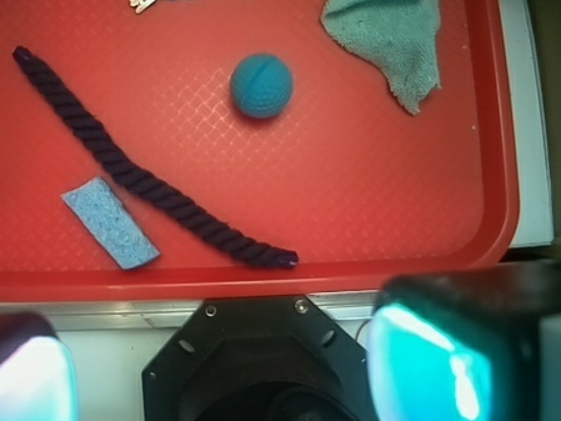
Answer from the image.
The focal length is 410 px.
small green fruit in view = No.
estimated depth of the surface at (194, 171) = 27.7 centimeters.
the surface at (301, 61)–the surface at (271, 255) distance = 13.7 centimeters.
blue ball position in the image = (261, 85)
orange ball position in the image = Can't see any orange ball.
